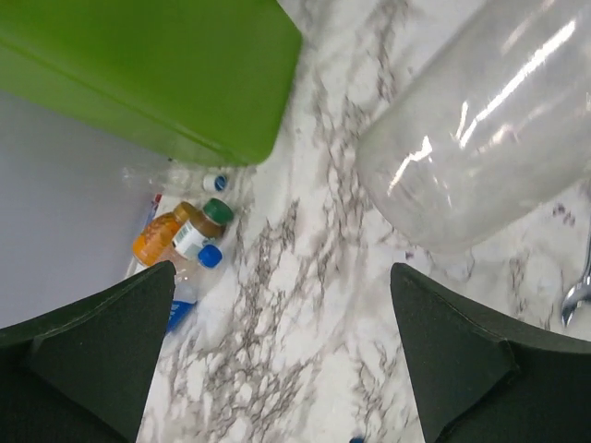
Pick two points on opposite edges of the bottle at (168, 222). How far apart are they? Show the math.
Actual size ~ 11.8 cm
Edges: (138, 259), (186, 202)
Size in pixels = sqrt((186 - 138)**2 + (259 - 202)**2) = 75 px
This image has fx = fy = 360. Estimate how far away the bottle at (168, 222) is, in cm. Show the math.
Distance = focal length * actual size / size in pixels = 360 * 11.8 / 75 = 56.6 cm
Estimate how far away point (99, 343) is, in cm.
9.3
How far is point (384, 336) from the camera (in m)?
0.371
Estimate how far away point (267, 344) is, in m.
0.454
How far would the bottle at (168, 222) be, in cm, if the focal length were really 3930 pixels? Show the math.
Distance = focal length * actual size / size in pixels = 3930 * 11.8 / 75 = 618.3 cm
